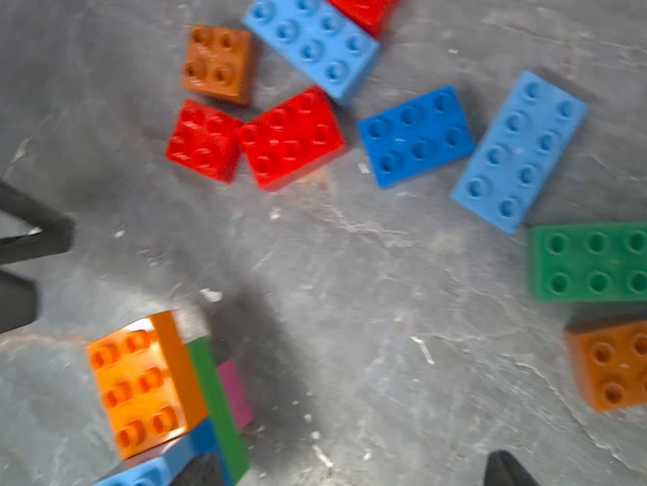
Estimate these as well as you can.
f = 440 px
Counting pixel columns from the left edge, does the orange brick near (x=141, y=363) come after the middle column?
no

Someone told to hand over the left one of the blue brick near (x=527, y=137) and the orange brick near (x=141, y=363), as seen in this photo, gives the blue brick near (x=527, y=137). Was that wrong?
yes

Which side border of the image, left or right, has less space between it and the green brick near (x=615, y=261)?
right

